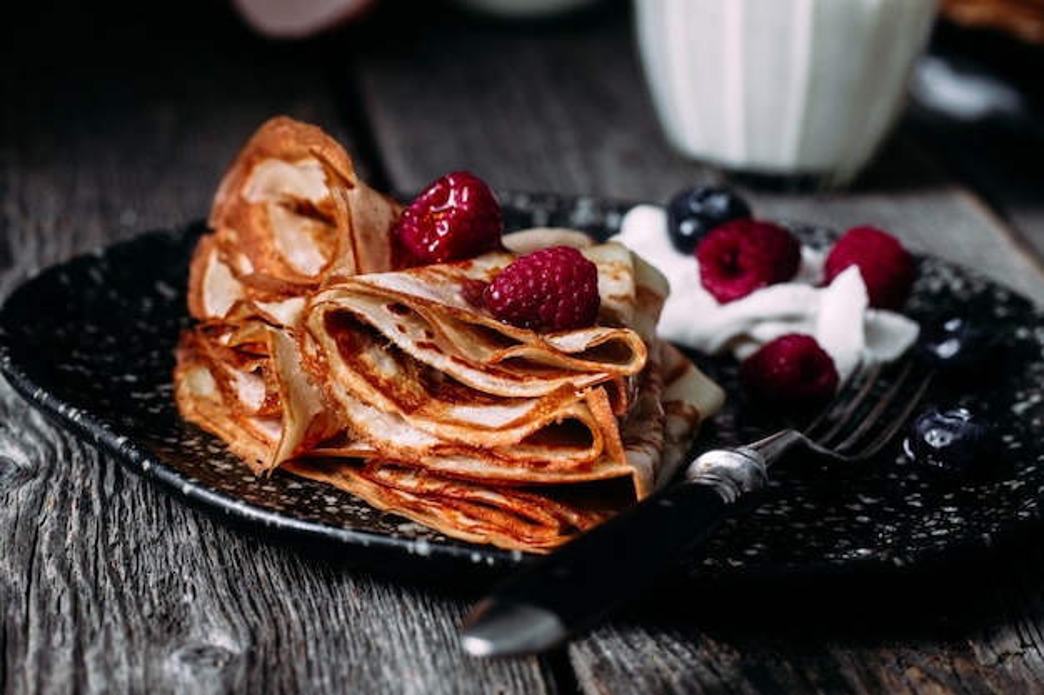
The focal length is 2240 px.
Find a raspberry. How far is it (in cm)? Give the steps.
Pixel: (546, 290)
Edges: (484, 297), (597, 285)
Apparent size = sqrt((597 - 484)**2 + (297 - 285)**2) = 114 px
Actual size ~ 2.4 cm
Depth = focal length * actual size / apparent size = 2240 * 2.4 / 114 = 47.2 cm
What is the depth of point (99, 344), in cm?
53.1
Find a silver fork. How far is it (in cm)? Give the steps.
Pixel: (677, 519)
Edges: (464, 645), (928, 369)
Apparent size = sqrt((928 - 464)**2 + (645 - 369)**2) = 540 px
Actual size ~ 9.7 cm
Depth = focal length * actual size / apparent size = 2240 * 9.7 / 540 = 40.2 cm
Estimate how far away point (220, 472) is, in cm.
46.2
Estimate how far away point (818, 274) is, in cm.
58.3
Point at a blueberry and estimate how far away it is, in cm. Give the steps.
Pixel: (949, 440)
Edges: (904, 440), (996, 442)
Apparent size = sqrt((996 - 904)**2 + (442 - 440)**2) = 92 px
Actual size ~ 2.0 cm
Depth = focal length * actual size / apparent size = 2240 * 2.0 / 92 = 48.7 cm
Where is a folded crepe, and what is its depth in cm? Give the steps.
Pixel: (421, 364)
Edges: (195, 269), (676, 469)
Apparent size = sqrt((676 - 195)**2 + (469 - 269)**2) = 521 px
Actual size ~ 10.8 cm
Depth = focal length * actual size / apparent size = 2240 * 10.8 / 521 = 46.4 cm
